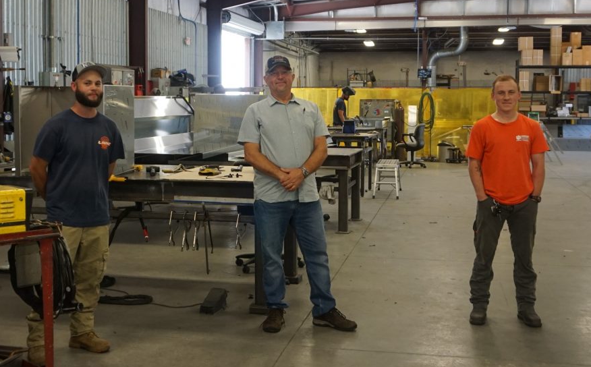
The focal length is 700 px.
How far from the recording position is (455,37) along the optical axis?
23920 mm

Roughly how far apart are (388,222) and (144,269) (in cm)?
325

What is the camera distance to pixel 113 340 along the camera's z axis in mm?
4027

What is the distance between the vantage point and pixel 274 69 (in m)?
4.02

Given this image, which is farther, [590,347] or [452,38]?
[452,38]

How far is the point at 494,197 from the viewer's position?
4.18 m

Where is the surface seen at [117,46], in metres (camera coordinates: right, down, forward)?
(-3.01, -2.31, 11.86)

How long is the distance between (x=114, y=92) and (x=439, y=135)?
12.7 metres

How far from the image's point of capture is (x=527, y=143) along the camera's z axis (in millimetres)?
4141

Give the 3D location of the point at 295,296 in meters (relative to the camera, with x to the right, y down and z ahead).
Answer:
(0.00, 0.79, 4.93)

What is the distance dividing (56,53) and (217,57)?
20.7 feet

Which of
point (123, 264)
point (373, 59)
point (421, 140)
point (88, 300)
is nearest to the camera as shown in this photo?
point (88, 300)

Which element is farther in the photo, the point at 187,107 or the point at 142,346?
the point at 187,107

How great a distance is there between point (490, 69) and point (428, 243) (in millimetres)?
22844

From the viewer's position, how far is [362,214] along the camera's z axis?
8.57 meters

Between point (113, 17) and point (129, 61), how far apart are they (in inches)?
35.0

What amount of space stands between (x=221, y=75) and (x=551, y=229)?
10.3m

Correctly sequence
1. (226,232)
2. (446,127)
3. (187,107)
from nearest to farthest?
(226,232) < (187,107) < (446,127)

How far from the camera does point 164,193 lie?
476 cm

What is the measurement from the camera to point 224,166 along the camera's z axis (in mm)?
5885

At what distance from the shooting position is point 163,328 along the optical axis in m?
4.26

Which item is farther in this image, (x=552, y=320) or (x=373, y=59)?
(x=373, y=59)

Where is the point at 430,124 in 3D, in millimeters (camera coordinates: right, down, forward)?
(3136, -1369, 16337)
